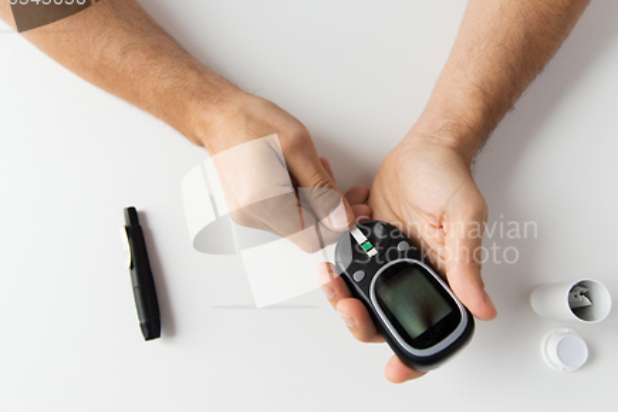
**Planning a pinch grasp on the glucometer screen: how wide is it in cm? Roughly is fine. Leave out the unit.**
3

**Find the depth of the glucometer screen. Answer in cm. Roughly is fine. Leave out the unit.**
30

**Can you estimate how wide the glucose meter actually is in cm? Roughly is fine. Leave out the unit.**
5

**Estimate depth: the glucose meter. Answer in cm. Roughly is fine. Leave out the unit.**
31

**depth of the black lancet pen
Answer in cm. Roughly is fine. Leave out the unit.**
34

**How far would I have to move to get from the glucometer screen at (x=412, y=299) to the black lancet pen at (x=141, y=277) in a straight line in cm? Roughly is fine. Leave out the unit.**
20

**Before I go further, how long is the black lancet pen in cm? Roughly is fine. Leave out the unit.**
10

